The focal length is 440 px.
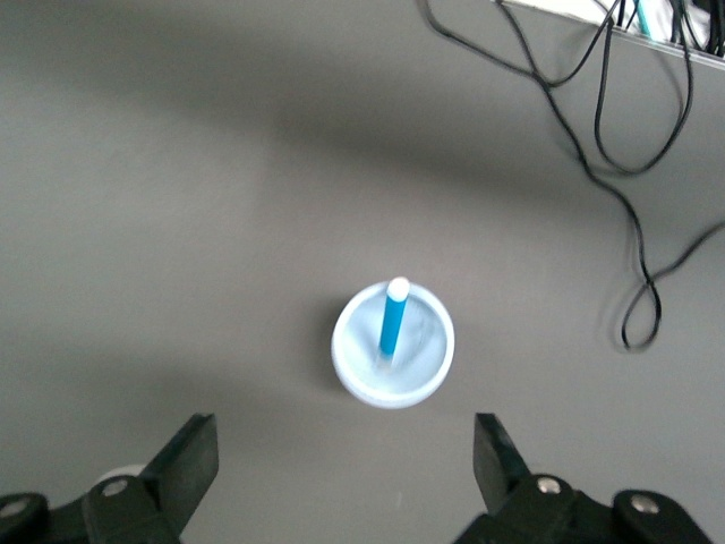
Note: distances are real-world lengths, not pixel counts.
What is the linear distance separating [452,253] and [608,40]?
10.83 inches

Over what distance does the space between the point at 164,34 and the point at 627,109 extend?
466 millimetres

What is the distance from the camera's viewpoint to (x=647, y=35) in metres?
0.45

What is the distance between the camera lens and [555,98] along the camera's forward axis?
0.44 meters

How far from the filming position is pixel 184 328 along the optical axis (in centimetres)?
40.7

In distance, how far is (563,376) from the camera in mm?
436

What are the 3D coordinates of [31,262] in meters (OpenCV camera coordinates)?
(-0.307, -0.010, 0.398)

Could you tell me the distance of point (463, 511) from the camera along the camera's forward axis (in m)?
0.42

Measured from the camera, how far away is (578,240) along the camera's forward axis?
440 mm

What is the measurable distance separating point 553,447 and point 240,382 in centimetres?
31.3

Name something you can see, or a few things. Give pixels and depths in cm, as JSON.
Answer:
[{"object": "marker", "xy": [393, 320], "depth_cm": 32.6}, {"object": "cup", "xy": [421, 360], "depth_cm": 38.4}]

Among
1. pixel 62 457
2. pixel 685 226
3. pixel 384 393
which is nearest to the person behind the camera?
pixel 384 393

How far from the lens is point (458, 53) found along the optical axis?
0.43 m

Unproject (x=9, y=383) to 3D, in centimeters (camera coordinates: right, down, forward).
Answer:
(-32.3, 10.0, 39.4)

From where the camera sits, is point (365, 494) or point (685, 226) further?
point (685, 226)

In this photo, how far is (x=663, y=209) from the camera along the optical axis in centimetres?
44.9

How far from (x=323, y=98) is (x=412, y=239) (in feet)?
0.53

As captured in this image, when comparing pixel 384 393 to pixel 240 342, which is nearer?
pixel 384 393
